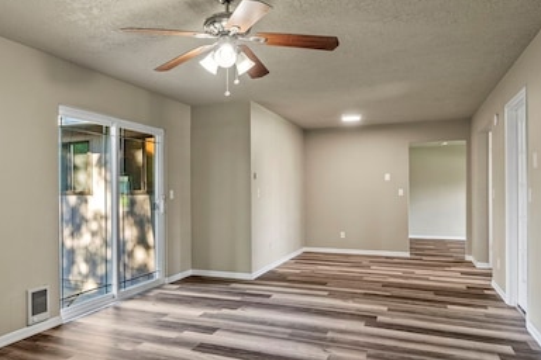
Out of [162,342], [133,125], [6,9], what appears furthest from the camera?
[133,125]

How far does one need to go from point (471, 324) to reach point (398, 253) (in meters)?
4.07

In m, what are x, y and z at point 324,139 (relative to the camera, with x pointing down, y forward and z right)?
(-0.79, 8.55, 1.04)

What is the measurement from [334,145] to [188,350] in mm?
6036

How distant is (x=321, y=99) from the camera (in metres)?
5.84

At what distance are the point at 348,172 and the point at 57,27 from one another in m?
6.26

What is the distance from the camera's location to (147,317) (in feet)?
12.9

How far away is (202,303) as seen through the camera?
4.48 metres

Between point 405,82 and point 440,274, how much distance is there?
296 centimetres

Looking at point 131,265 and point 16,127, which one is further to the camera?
point 131,265

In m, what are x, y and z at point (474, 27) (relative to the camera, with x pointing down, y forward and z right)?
(-1.17, 3.45, 1.54)

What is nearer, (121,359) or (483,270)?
(121,359)

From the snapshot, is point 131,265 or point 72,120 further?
point 131,265

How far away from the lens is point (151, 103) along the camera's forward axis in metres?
5.16

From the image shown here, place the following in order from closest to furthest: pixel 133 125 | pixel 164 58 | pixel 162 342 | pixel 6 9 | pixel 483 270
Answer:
pixel 6 9, pixel 162 342, pixel 164 58, pixel 133 125, pixel 483 270

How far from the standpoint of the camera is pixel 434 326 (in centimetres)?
388

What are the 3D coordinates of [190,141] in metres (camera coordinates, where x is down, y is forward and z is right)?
(-0.56, 6.04, -1.20)

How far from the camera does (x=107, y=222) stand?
14.6 feet

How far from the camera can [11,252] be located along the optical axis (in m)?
3.22

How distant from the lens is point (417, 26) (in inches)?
133

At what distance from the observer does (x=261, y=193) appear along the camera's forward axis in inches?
244

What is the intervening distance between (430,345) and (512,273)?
1791 mm

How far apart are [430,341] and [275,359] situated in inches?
53.7
